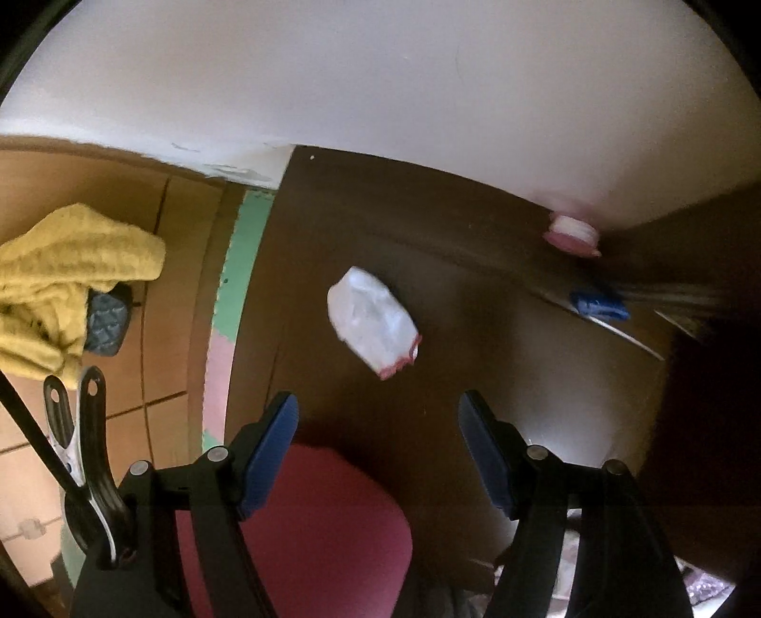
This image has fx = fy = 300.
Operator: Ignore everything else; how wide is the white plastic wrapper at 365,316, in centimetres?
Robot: 5.2
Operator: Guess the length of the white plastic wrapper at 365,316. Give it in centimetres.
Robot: 8.3
